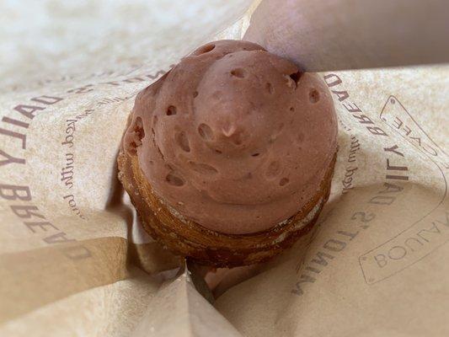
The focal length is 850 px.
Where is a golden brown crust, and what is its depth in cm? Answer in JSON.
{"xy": [212, 239], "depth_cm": 29.4}
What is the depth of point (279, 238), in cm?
30.0
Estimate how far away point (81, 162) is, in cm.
29.1
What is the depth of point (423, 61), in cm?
21.5
